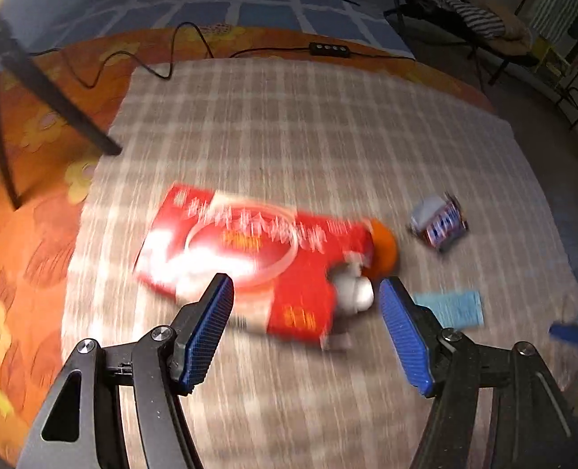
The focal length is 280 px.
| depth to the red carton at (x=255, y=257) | 16.9 cm |
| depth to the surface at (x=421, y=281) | 22.2 cm |
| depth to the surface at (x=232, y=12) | 43.2 cm |
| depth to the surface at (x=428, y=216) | 24.0 cm |
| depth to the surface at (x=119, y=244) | 19.0 cm |
